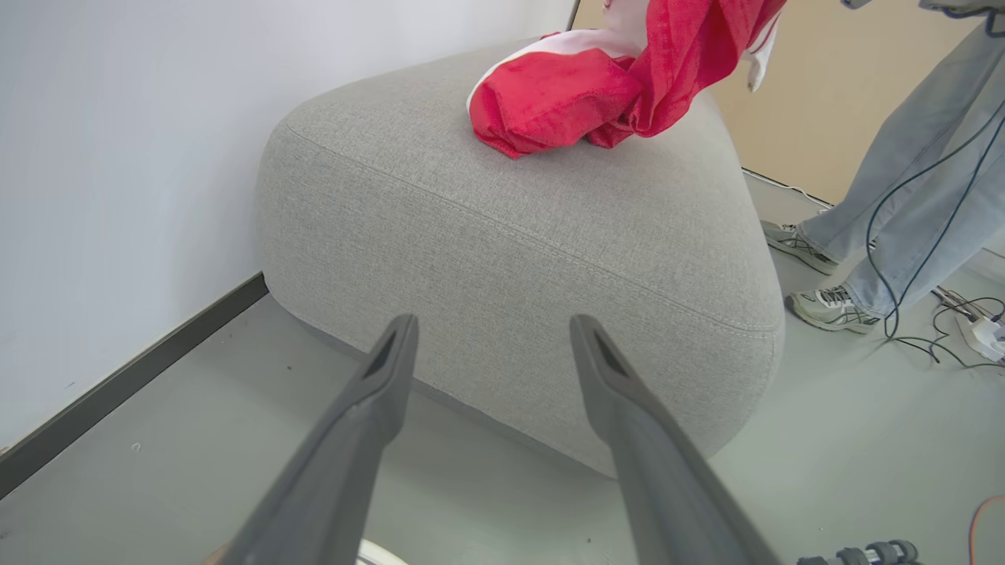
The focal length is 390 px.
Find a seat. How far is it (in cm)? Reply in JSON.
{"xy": [509, 235], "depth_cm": 30.5}
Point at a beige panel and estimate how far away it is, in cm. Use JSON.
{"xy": [824, 92], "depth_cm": 128.8}
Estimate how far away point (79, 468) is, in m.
0.36
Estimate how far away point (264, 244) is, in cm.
38.6
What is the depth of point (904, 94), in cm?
120.3
